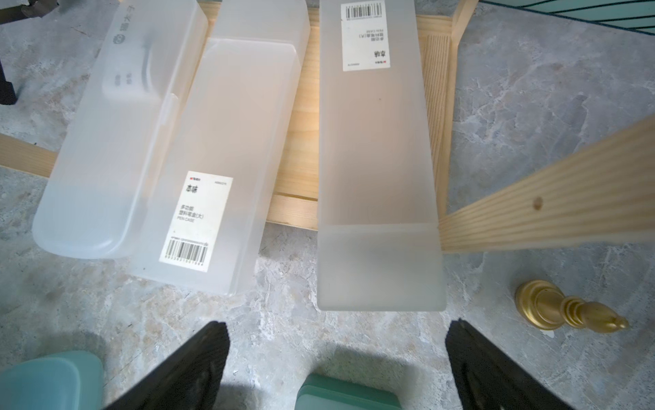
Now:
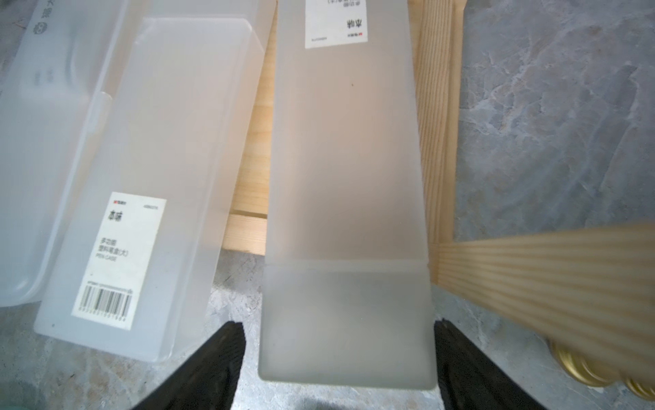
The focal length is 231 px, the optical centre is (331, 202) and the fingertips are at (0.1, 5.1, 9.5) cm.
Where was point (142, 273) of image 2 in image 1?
[215, 230]
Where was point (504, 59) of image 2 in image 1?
[488, 85]
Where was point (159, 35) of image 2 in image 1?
[222, 52]
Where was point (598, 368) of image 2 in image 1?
[548, 313]
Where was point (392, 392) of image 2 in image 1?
[396, 337]
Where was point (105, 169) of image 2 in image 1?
[183, 153]
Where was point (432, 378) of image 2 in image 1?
[443, 304]
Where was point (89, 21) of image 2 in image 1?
[160, 37]
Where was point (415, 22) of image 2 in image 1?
[422, 53]
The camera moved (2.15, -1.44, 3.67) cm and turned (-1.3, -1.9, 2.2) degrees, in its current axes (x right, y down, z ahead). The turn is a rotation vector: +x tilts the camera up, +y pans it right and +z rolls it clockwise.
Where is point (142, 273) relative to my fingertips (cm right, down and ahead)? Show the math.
In image 1: (215, 230)
Lens distortion: small
With the camera's turn undone = (215, 230) rotated by (1.3, 1.9, -2.2) degrees = (226, 228)
Shift in x = 226 - 142 = 84 px
Pixels from centre = 226 - 331 = -105 px
Depth = (focal length * move right - pixels from centre * move ahead) / shift = (231 * 2.15 - (-105) * 3.67) / 84 = (496.65 - (-385.35)) / 84 = 882 / 84 = 10.5 cm
Right of the camera ≈ -8.7 cm
Down from the camera ≈ 3.0 cm
From the fingertips = (right, down, depth) - fingertips = (-8.7, 3.0, 10.5) - (0.1, 5.1, 9.5) = (-8.8, -2.1, 1.0) cm
Between the fingers? no
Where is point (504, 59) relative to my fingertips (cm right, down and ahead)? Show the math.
In image 1: (488, 85)
Lens distortion: small
With the camera's turn undone = (488, 85) rotated by (1.3, 1.9, -2.2) degrees = (497, 69)
Shift in y = 69 - 59 = 10 px
Pixels from centre = 69 - 202 = -133 px
Depth = (focal length * move down - pixels from centre * move ahead) / shift = (231 * (-1.44) - (-133) * 3.67) / 10 = (-332.64 - (-488.11)) / 10 = 155.47 / 10 = 15.5 cm
Right of the camera ≈ 11.7 cm
Down from the camera ≈ -9.0 cm
From the fingertips = (right, down, depth) - fingertips = (11.7, -9.0, 15.5) - (0.1, 5.1, 9.5) = (11.6, -14.1, 6.0) cm
Between the fingers? no
